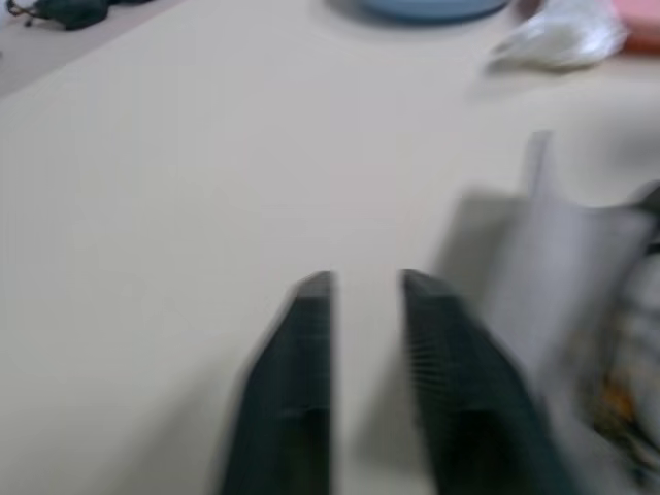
Does the surface at x=302, y=347 lie beyond 4 centimetres of the camera? (yes/no)
Yes.
camera to the surface at x=447, y=295 distance pls
Give it in cm. Reply in plain English.
I'd estimate 8.0 centimetres.
Depth of the surface at x=311, y=311 from the viewer, in cm? Reply in plain English.
It's 7.7 centimetres away.
What's the z-distance of the surface at x=558, y=76 from the camera, in cm? Reply in plain English.
About 30.1 centimetres from the camera.
The surface at x=437, y=263 and the surface at x=503, y=352: which of them is farther from the lens? Reply in plain English.
The surface at x=437, y=263.
Report the point-to-point distance between the surface at x=638, y=270 and the surface at x=558, y=76. Give it in cm. Reply in plain English.
It comes to 20.1 centimetres.
More than 8 centimetres between the camera and the surface at x=638, y=270? (yes/no)
Yes.
